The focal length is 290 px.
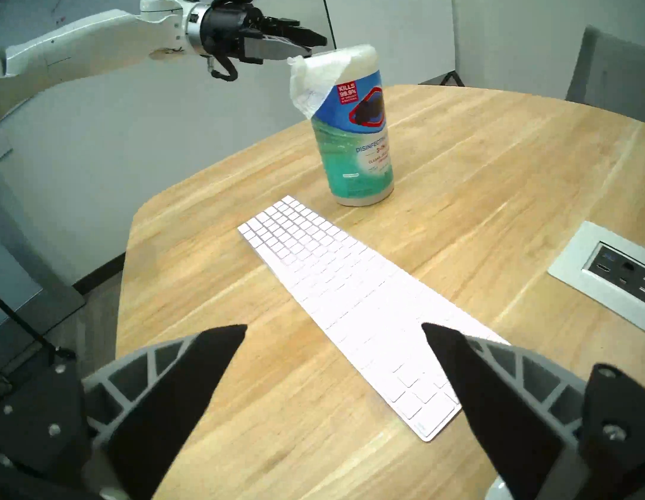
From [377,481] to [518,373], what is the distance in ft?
0.632

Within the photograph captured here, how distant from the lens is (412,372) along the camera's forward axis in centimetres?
24.6

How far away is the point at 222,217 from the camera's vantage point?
55.0 cm

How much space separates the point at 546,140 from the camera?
1.566 ft

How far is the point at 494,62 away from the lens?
210.9cm

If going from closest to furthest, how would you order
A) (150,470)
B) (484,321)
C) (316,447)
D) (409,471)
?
(150,470) < (409,471) < (316,447) < (484,321)

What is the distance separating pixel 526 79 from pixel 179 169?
8.875ft

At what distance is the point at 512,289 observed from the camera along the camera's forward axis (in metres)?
0.284

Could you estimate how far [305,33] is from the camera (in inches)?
16.32

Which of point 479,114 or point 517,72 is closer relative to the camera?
point 479,114

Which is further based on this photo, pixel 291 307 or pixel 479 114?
pixel 479 114

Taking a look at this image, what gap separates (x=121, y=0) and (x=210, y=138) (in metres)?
0.966

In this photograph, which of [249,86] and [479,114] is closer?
[479,114]

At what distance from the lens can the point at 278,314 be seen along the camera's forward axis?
0.342m

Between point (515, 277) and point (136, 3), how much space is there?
2098 millimetres

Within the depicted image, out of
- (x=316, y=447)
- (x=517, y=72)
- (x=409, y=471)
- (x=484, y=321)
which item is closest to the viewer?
(x=409, y=471)

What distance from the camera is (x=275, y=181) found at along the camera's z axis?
0.604 metres

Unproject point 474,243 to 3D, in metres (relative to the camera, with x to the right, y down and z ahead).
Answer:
(0.189, -0.009, 0.345)

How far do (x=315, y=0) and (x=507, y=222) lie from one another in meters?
2.179

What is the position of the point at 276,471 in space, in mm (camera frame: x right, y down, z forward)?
(-39, 183, 218)

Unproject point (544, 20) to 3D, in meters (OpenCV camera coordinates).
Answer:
(1.581, -1.662, 1.579)

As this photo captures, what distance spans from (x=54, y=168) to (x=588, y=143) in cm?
231.0

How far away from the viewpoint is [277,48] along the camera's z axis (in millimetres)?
341
